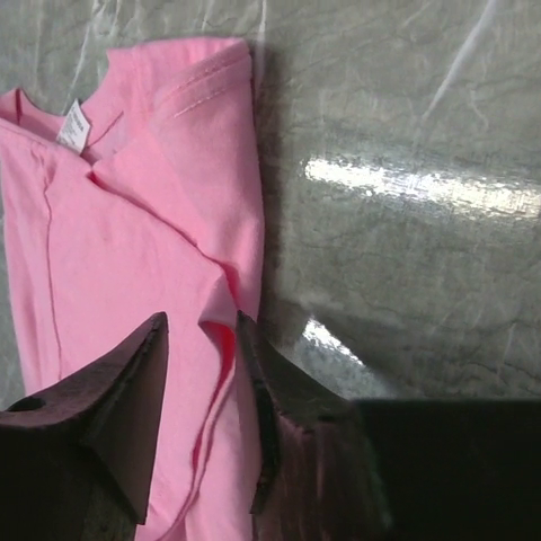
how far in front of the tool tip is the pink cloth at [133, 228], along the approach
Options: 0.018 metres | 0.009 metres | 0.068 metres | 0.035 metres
0.068 metres
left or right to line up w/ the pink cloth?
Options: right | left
left
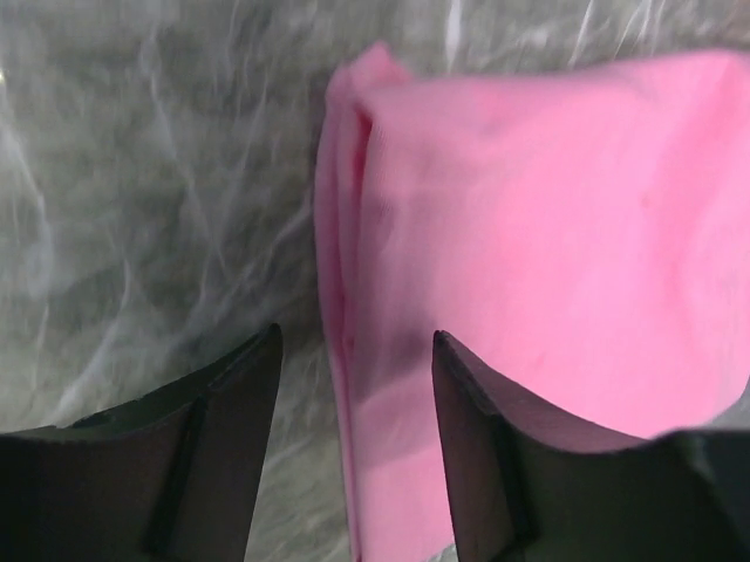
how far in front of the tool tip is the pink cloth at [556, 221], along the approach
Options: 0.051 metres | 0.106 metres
0.051 metres
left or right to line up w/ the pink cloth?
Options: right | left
right
